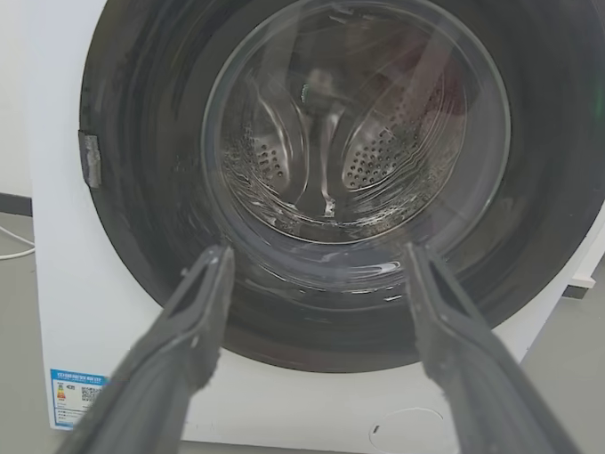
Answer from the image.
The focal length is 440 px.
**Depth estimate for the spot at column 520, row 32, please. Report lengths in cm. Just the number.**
35.7

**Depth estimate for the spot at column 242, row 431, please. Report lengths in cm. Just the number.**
61.4

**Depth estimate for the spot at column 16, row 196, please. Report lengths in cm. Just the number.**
106.4

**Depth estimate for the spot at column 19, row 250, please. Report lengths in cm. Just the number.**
97.2

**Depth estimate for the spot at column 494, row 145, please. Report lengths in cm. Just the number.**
44.8

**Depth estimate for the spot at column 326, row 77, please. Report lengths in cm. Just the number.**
43.4

